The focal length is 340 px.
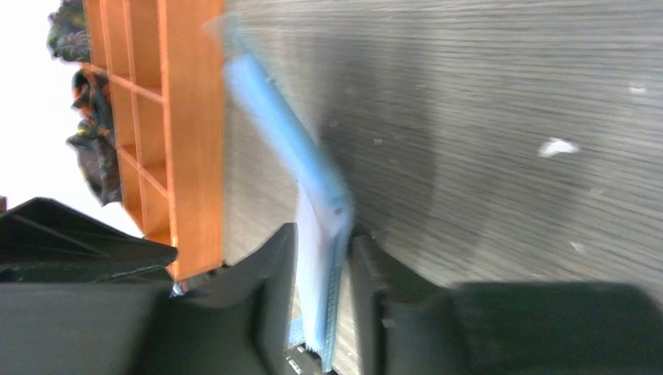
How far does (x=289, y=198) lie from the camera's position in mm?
248

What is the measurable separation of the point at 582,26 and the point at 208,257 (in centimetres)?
33.2

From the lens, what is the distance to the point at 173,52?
0.26m

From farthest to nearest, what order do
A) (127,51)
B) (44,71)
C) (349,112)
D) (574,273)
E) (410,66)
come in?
1. (44,71)
2. (127,51)
3. (349,112)
4. (410,66)
5. (574,273)

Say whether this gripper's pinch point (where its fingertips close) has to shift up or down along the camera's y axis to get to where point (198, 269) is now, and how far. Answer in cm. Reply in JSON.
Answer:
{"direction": "down", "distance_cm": 6.1}

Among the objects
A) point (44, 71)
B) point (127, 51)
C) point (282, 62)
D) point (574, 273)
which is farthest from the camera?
point (44, 71)

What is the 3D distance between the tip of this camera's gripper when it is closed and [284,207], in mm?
109

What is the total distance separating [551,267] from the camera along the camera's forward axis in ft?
0.42

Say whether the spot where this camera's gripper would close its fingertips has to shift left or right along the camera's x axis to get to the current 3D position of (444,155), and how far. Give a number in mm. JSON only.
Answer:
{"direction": "right", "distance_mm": 56}

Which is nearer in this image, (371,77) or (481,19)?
(481,19)

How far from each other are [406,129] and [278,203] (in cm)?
12.7

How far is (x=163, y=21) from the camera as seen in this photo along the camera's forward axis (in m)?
0.24

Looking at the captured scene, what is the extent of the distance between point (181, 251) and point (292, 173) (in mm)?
155

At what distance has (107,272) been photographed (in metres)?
0.17

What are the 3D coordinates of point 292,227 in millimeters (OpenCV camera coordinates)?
(-15, 15, 143)

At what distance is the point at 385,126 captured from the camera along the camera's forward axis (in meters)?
0.17

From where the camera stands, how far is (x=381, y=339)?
0.07m

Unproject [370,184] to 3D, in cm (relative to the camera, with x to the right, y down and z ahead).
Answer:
(2.4, -0.4, 18.9)

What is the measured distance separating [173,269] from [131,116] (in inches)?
7.84

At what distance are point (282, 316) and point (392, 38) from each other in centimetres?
13.3

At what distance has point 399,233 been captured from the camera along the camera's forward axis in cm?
18.0

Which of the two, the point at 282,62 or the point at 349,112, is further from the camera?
the point at 282,62

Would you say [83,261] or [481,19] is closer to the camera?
[481,19]

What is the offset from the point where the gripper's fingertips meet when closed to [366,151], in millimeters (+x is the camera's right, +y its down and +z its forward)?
(24, -40, 37)

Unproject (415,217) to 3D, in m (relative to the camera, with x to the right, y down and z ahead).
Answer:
(0.045, 0.013, 0.171)

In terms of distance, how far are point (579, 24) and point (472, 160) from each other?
0.190 ft

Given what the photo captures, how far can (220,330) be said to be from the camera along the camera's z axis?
50 millimetres
